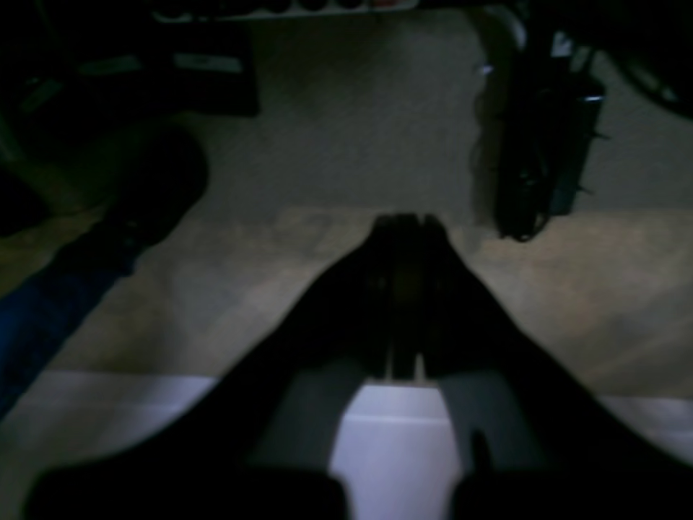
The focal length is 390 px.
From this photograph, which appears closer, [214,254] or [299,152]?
[299,152]

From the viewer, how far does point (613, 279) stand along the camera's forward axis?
0.566m

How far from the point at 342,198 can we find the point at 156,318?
1.578ft

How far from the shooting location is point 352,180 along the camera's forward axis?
21.88 inches

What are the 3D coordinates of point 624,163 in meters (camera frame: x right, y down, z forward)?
(0.353, -0.123, 0.456)

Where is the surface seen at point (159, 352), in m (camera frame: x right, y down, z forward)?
(-0.389, 0.197, 0.889)

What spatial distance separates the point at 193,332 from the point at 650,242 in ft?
2.697

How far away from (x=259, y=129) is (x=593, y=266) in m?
0.523

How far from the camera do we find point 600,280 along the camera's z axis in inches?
22.46

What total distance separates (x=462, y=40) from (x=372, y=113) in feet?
0.437

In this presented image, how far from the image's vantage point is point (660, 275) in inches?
21.39

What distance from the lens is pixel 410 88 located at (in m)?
0.462

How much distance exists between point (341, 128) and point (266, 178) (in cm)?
13.7

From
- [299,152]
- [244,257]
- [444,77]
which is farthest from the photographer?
[244,257]

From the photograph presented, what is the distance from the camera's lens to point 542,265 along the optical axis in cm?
57.6

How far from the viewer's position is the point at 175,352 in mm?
876

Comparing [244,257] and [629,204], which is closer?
[629,204]

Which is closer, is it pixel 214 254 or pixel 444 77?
pixel 444 77

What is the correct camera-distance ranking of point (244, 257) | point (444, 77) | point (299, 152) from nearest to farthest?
1. point (444, 77)
2. point (299, 152)
3. point (244, 257)

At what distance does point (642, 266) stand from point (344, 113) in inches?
19.39

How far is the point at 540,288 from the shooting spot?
60.3cm

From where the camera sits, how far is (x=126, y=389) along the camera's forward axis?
91.0 cm

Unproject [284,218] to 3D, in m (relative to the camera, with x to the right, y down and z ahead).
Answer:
(-0.092, -0.063, 0.617)
